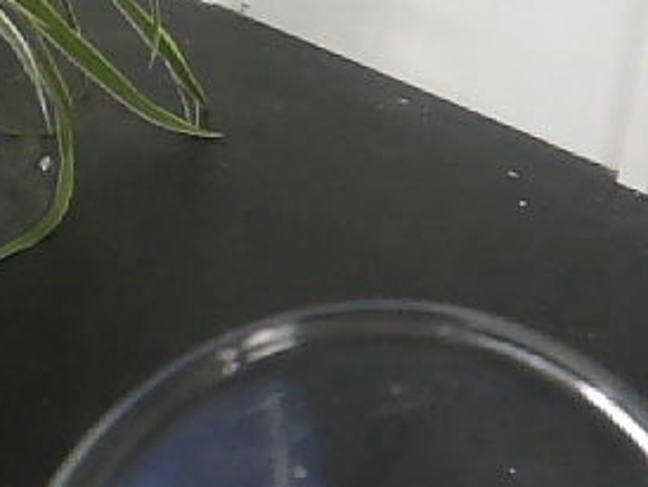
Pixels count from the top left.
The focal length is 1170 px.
1. How much distance separates the camera from the surface at (192, 199)?
I'd say 77.6 cm.
2. Is the surface at (552, 459) less than 8 cm from the camera? Write 1 for yes and 0 for no.
0
3. Depth estimate for the surface at (204, 221), please.
The surface at (204, 221) sits about 75.4 cm away.
4. How far does the surface at (575, 261) lie from the point of view of this shot?
Roughly 73.1 cm.
